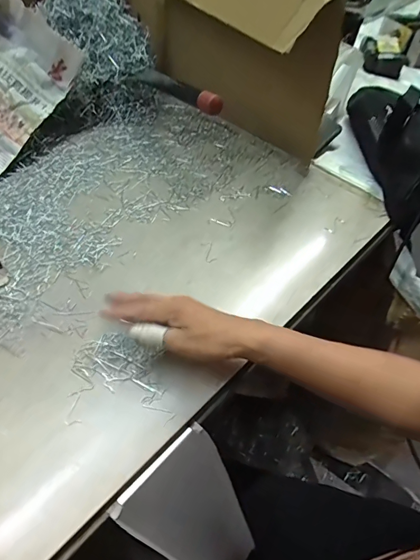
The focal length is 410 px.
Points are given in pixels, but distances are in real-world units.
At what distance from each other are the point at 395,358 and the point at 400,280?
31.7 cm

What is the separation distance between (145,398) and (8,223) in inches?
12.97

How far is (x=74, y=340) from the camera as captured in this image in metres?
0.462

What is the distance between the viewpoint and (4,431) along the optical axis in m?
0.397

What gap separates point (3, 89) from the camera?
2.086 ft

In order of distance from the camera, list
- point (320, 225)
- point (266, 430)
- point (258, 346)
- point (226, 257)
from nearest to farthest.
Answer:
point (258, 346)
point (226, 257)
point (320, 225)
point (266, 430)

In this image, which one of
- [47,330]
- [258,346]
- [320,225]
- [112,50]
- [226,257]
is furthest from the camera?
[112,50]

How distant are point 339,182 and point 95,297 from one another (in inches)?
17.40

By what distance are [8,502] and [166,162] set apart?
527 mm

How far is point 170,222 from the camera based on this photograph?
1.958 feet

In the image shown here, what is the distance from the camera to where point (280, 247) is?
22.62 inches

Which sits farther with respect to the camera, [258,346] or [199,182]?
[199,182]

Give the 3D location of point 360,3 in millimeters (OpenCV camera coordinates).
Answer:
(294, -542, 833)

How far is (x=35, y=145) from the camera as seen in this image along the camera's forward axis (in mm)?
680

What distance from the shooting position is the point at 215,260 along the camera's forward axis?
55.5cm

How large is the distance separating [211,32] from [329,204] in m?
0.338

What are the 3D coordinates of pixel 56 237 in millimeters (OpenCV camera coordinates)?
(-213, -58, 562)

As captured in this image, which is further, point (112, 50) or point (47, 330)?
point (112, 50)

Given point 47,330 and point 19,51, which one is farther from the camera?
point 19,51

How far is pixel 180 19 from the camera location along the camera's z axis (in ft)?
2.337

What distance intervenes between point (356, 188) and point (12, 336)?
0.556 meters

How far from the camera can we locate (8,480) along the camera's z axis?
1.209 feet

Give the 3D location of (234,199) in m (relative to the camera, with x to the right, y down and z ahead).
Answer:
(0.037, -0.123, 0.635)
